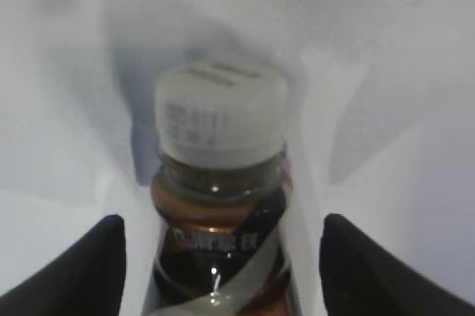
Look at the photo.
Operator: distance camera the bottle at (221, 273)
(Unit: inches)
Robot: Approximately 3.8 in.
